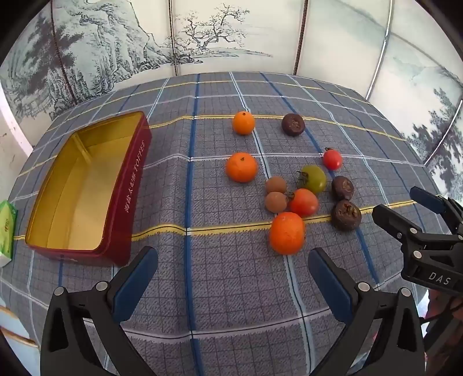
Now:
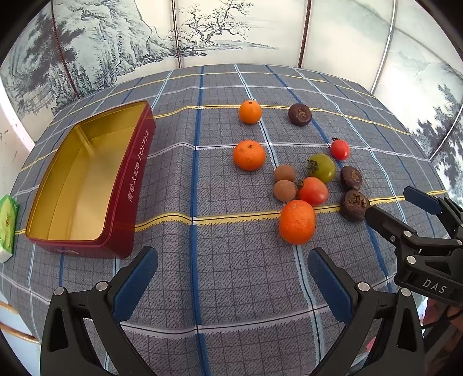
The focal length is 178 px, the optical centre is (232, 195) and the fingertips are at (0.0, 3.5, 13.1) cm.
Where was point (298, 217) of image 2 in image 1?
[288, 229]
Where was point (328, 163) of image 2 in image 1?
[319, 174]
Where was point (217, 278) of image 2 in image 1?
[210, 286]
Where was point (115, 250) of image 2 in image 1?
[113, 259]
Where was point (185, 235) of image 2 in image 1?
[179, 245]
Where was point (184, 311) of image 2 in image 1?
[179, 318]
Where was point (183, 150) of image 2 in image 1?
[178, 162]
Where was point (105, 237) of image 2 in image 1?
[103, 247]
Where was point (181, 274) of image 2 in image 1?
[176, 282]
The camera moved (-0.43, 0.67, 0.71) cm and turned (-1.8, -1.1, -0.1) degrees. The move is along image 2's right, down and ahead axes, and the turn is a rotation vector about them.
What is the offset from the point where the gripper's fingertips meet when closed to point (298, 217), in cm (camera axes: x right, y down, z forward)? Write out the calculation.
In image 1: (288, 229)
Lens distortion: small
Without the rotation = (288, 229) rotated by (1.8, 1.1, 0.1) degrees = (291, 224)
Shift in x = 291 - 298 = -7 px, too small to triangulate
Depth by eye ≈ 14.3 cm
Right of the camera ≈ 5.7 cm
Down from the camera ≈ 1.8 cm
From the fingertips = (right, down, depth) - fingertips = (5.7, 1.8, 14.3) - (0.0, 3.5, 13.1) = (5.7, -1.7, 1.2) cm
Between the fingers? no
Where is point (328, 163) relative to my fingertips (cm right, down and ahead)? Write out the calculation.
In image 1: (319, 174)
Lens distortion: too large to triangulate
Depth by eye ≈ 18.6 cm
Right of the camera ≈ 11.4 cm
Down from the camera ≈ -3.8 cm
From the fingertips = (right, down, depth) - fingertips = (11.4, -3.8, 18.6) - (0.0, 3.5, 13.1) = (11.4, -7.3, 5.5) cm
Between the fingers? no
